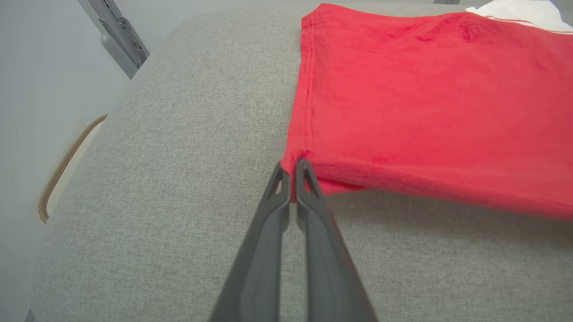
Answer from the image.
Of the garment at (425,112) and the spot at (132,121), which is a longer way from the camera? The spot at (132,121), by depth.
